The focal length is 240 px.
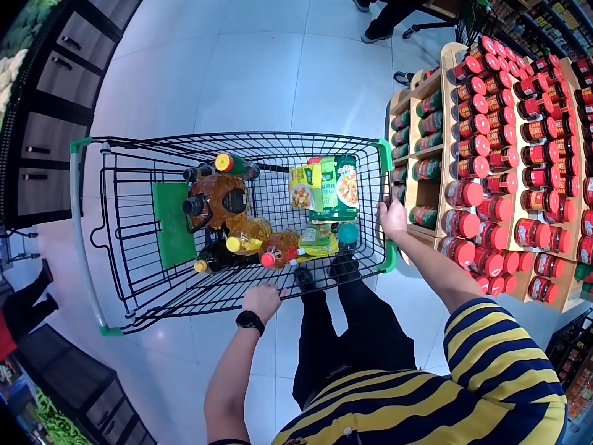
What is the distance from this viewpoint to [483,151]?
0.496m

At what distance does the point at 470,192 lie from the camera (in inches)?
20.90

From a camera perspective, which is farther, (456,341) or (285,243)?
(285,243)

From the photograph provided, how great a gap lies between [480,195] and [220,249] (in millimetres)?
819

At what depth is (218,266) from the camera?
2.366ft

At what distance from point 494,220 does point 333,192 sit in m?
0.539

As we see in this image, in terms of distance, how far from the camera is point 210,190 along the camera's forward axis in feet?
2.101

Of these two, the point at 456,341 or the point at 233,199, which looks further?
the point at 233,199

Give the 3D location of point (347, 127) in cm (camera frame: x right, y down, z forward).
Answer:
(27.6, -52.7, 121.0)

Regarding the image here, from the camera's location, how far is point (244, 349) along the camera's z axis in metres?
0.419

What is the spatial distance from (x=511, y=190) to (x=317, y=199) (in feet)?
2.022

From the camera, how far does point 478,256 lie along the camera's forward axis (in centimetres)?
56.3

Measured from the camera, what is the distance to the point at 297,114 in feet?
4.015

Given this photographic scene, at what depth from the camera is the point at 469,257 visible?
550 millimetres

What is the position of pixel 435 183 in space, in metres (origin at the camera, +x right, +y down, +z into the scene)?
(0.559, -0.158, 0.824)

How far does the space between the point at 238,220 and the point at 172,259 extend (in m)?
0.267

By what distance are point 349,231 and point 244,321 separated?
1.505 ft

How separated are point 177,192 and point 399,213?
0.654 metres

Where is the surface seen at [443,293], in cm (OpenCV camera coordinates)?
(25.5, 12.7, 34.2)

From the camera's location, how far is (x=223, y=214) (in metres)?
0.684
